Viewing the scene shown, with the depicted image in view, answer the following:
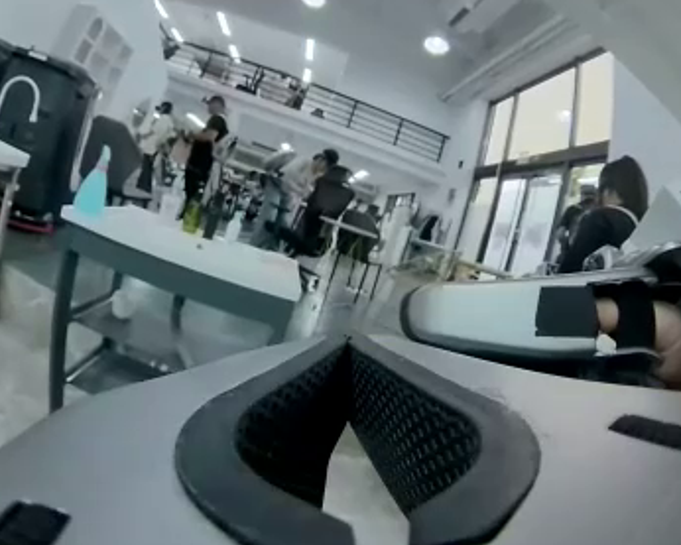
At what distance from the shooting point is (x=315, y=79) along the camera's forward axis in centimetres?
602.4

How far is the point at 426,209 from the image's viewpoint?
261.83 inches

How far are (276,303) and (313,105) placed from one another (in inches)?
257.38

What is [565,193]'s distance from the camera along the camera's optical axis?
142.95 inches

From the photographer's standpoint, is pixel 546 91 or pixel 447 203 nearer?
pixel 546 91

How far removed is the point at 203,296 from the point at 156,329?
0.387 metres

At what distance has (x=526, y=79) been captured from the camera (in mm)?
4414

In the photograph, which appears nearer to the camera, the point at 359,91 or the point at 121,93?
the point at 121,93

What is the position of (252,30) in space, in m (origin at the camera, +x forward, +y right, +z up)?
(5.268, -2.113, 5.493)

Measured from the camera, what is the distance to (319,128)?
590.9 centimetres

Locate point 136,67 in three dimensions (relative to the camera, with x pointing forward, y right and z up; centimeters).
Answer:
(283.5, -274.2, 251.5)

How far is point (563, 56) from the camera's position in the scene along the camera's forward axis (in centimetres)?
334.8

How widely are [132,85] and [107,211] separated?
3653mm

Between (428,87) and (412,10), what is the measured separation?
1906 millimetres

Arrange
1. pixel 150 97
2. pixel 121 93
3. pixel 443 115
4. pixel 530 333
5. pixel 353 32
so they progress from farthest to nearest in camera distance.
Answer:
pixel 443 115 → pixel 353 32 → pixel 150 97 → pixel 121 93 → pixel 530 333

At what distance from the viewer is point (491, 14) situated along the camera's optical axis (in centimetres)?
356.2

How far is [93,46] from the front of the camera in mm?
1896

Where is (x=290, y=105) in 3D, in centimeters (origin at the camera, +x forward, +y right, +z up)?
(592.9, -116.1, 371.6)

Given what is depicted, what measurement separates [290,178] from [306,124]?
4074 millimetres

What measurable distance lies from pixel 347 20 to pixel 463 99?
3.376 meters

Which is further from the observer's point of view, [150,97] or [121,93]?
[150,97]

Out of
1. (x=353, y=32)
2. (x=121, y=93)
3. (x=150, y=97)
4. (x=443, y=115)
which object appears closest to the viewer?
(x=121, y=93)

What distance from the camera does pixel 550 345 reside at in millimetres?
102
